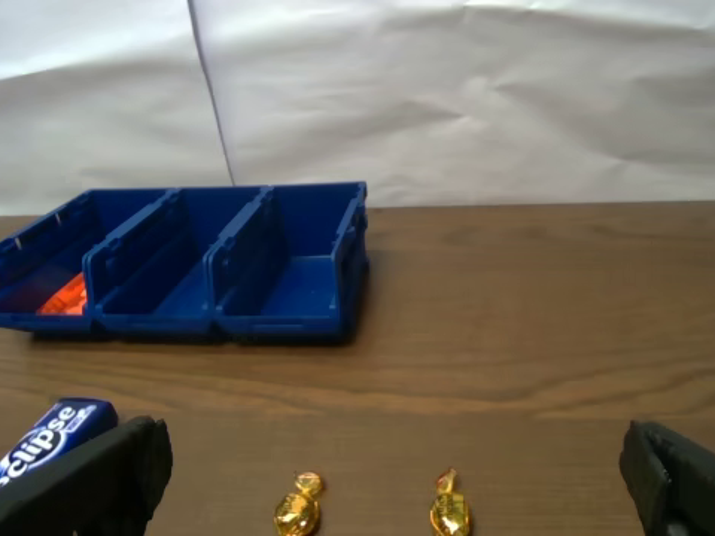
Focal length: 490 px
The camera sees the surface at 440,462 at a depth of 28.2 cm.
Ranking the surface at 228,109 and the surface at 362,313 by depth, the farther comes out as the surface at 228,109.
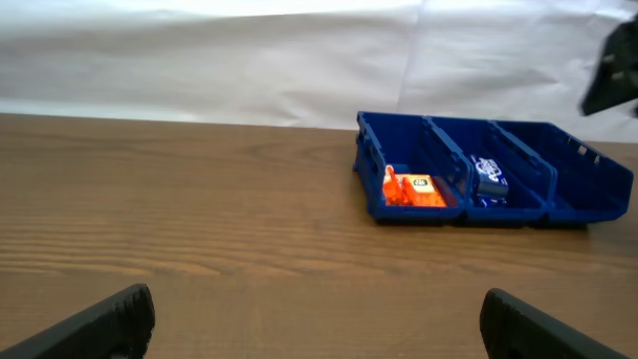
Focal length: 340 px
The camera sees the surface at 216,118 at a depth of 59.3 cm.
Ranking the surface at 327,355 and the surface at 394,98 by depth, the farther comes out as the surface at 394,98.
